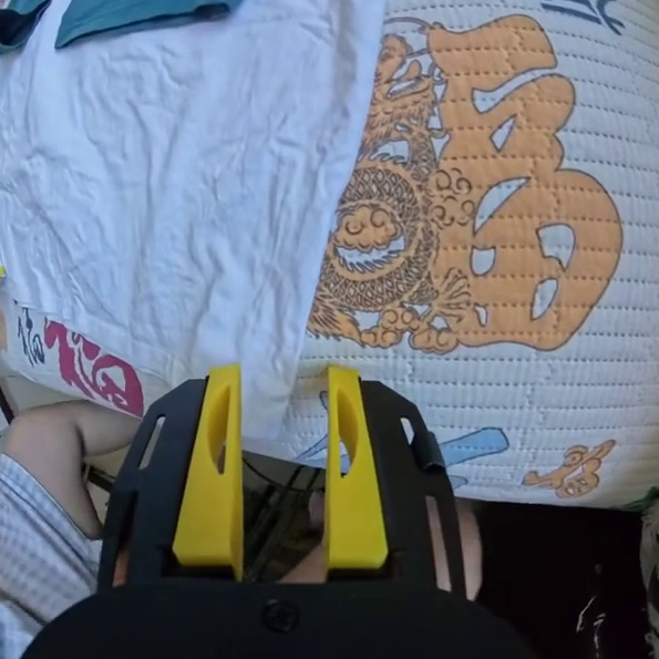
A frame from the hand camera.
Given 29 centimeters, is the point at (239, 166) nearer the camera than that?
Yes.
Given 53 centimeters, is the point at (21, 445) nearer the camera than that?
Yes.
Given 40 centimeters, is the point at (268, 288) nearer the camera than that?
Yes.
Given 19 centimeters, is the point at (367, 415) nearer the camera than that?
Yes.
Given 5.8 centimeters, is the point at (186, 395) nearer the camera than that?
No.
Given 7.9 centimeters, is the point at (152, 251) nearer the camera than that?
No.
Is the point at (426, 243) more distant from the camera than 30 centimeters?
No.
